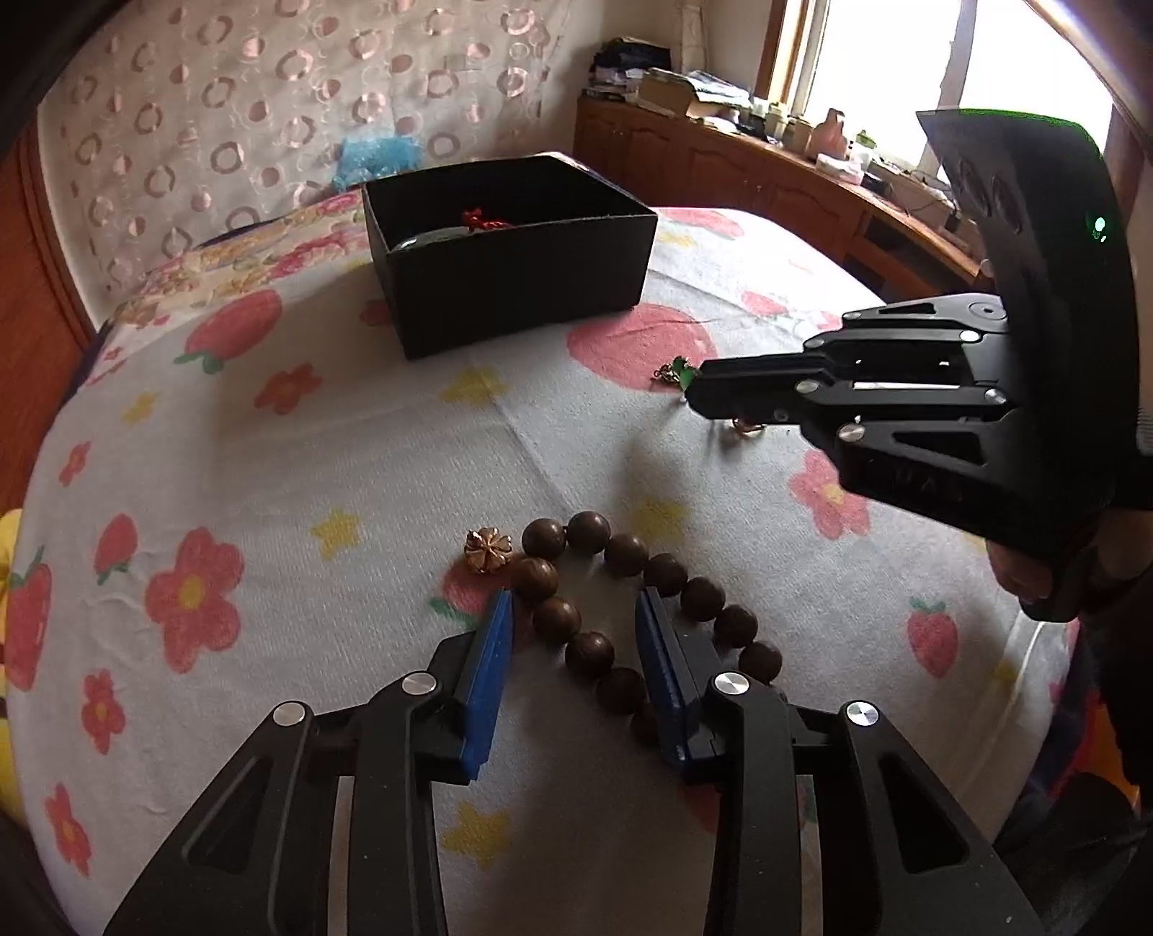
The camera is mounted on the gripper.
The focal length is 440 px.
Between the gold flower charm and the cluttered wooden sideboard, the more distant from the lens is the cluttered wooden sideboard.
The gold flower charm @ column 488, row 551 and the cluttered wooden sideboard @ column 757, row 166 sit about 155 centimeters from each other.
